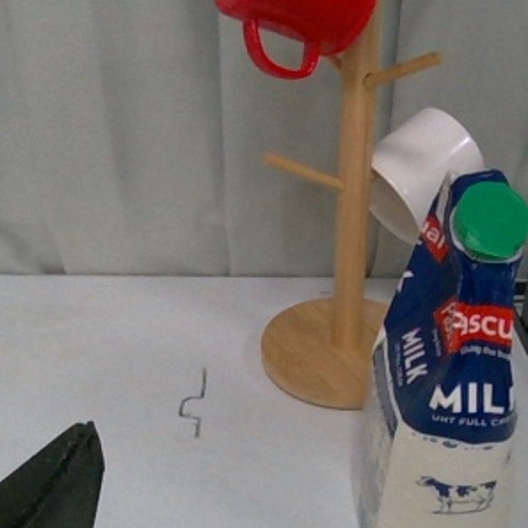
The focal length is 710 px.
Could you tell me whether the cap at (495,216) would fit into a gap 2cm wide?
no
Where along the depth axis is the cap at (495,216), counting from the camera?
Its depth is about 27.9cm.
